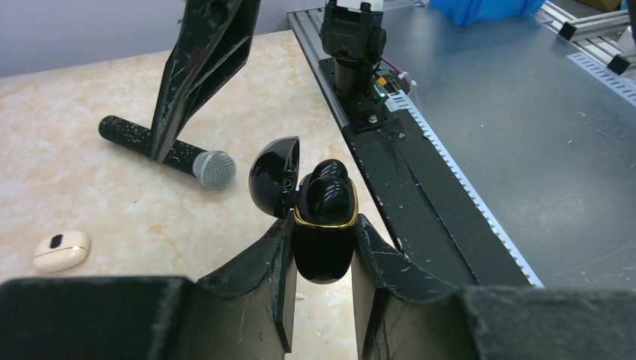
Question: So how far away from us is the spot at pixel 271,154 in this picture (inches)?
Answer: 4.8 in

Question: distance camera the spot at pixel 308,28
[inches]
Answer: 27.6 in

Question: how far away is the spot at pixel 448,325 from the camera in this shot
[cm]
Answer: 3.6 cm

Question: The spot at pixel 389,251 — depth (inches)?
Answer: 3.8 in

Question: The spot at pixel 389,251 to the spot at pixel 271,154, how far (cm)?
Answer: 5.6 cm

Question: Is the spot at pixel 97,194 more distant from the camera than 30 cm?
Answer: Yes

